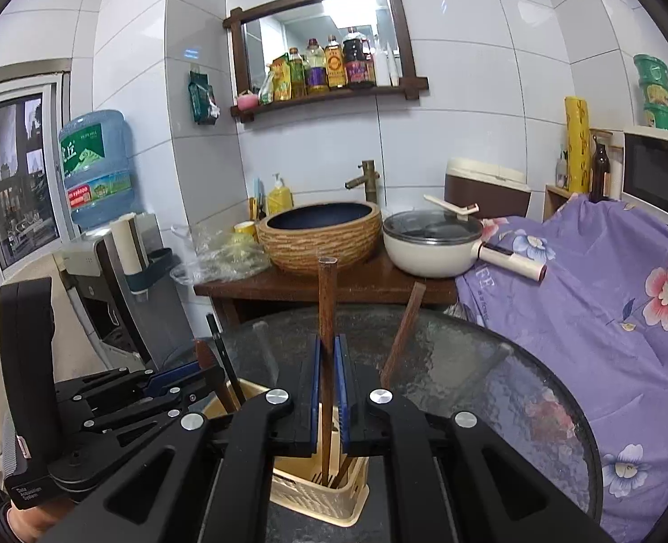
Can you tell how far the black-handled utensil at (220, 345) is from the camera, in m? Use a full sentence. The black-handled utensil at (220, 345) is at a depth of 0.230 meters.
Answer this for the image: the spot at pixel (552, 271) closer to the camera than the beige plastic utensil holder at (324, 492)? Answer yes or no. No
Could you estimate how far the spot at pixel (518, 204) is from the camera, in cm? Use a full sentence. Seen from the camera, the spot at pixel (518, 204) lies at a depth of 71.4 centimeters.
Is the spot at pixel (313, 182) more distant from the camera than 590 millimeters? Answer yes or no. Yes
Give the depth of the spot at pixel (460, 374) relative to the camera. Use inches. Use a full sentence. In camera coordinates, the spot at pixel (460, 374) has a depth of 15.7 inches.
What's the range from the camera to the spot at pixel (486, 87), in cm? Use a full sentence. The distance between the lens and the spot at pixel (486, 87) is 74.9 centimeters.
